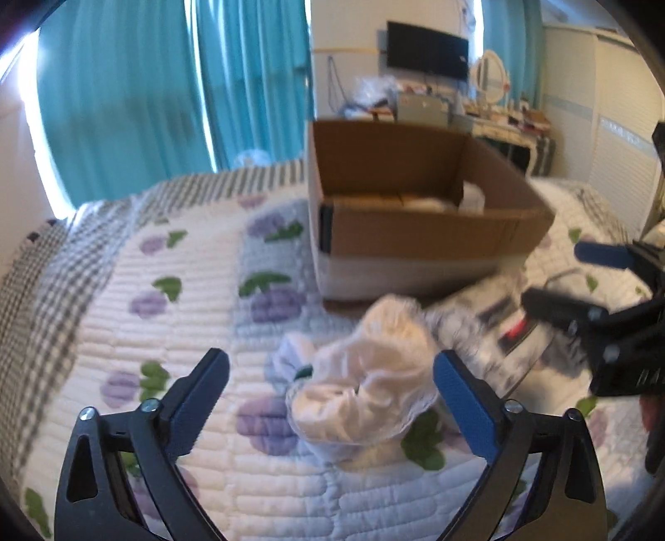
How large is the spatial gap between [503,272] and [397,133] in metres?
0.20

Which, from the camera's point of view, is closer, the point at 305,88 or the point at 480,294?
the point at 480,294

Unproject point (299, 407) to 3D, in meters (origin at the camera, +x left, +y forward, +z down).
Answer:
(0.016, 0.126, 0.068)

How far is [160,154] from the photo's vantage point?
1.12m

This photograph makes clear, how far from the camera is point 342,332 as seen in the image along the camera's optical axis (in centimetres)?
21.0

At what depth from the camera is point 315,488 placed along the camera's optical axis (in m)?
0.12

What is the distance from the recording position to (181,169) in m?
1.38

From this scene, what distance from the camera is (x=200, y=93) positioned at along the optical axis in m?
1.42

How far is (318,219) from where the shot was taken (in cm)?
15.3

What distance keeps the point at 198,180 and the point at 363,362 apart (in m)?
0.46

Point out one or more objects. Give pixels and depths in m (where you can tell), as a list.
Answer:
- floral tissue pack [495,321]: 0.148 m
- brown cardboard box [420,237]: 0.159 m
- white wardrobe [624,100]

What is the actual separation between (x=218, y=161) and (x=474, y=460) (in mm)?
2343

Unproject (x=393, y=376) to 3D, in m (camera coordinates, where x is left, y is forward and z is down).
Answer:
(-0.033, 0.122, 0.049)

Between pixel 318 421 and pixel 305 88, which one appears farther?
pixel 305 88

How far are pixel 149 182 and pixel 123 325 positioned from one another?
50.52 inches

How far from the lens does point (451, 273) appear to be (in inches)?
7.45

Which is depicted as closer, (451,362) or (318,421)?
(451,362)

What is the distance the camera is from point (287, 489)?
11.9 centimetres
